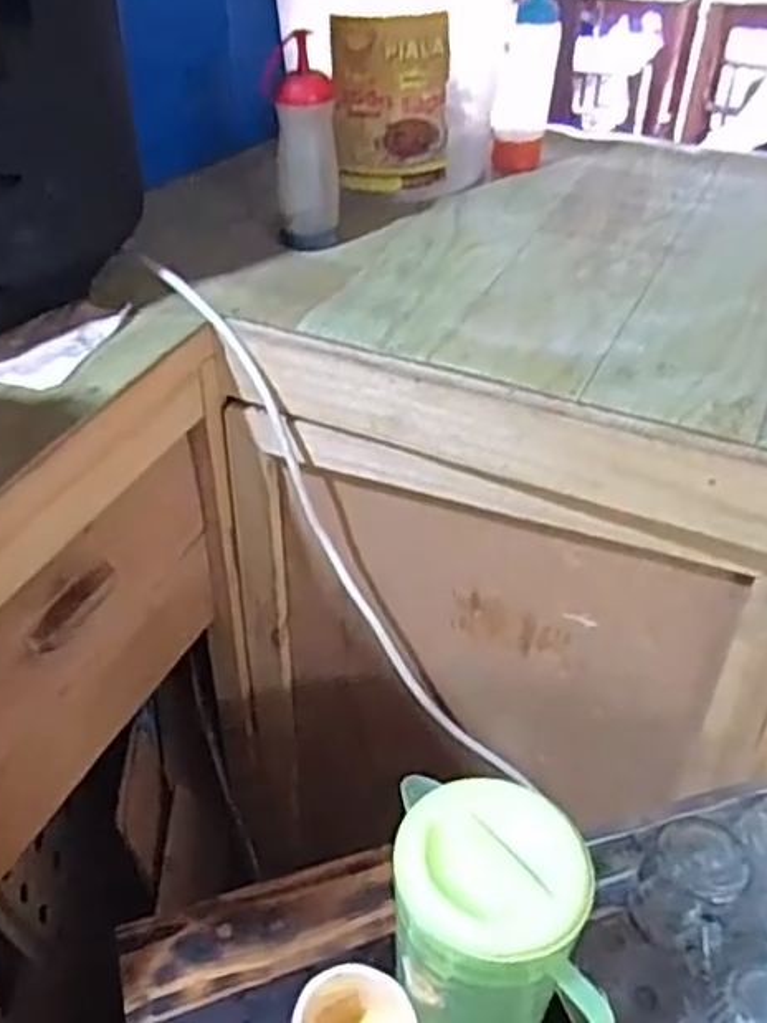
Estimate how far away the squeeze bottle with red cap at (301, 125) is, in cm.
87.5
